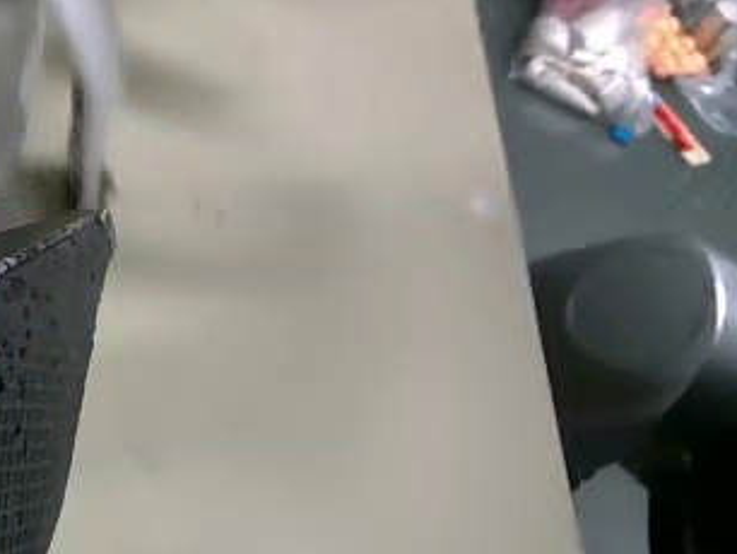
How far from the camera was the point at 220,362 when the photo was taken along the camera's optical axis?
0.498 feet

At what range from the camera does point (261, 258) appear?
0.551 ft

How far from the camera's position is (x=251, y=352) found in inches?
6.12

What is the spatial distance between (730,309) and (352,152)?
0.219m

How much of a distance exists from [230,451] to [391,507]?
0.086ft

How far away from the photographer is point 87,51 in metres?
0.139

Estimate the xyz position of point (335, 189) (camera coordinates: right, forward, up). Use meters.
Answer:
(-0.006, 0.186, 0.017)

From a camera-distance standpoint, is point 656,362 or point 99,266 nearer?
point 99,266

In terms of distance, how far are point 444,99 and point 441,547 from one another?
0.107 metres

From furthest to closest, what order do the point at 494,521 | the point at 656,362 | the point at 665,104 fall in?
the point at 665,104
the point at 656,362
the point at 494,521

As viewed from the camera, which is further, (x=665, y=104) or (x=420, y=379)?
(x=665, y=104)

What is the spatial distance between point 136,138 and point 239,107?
0.025 m

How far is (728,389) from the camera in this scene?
35.5 centimetres

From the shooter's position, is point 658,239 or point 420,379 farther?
point 658,239

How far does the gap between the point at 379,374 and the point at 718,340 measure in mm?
229

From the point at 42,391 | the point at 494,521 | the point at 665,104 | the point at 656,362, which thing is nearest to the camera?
the point at 42,391

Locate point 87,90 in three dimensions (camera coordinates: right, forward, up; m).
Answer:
(-0.045, 0.147, 0.030)

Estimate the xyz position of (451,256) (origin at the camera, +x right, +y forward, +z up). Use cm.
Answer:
(1.6, 18.7, 0.4)

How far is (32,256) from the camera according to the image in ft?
0.259

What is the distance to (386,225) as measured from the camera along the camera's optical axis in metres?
0.185

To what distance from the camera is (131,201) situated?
16.3 centimetres

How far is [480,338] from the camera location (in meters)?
0.178

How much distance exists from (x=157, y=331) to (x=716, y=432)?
0.268 m
